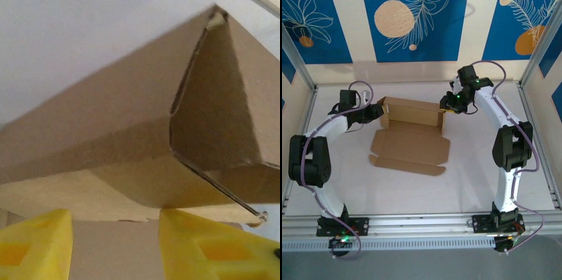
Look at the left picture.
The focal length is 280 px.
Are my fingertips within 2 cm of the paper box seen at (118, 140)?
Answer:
No
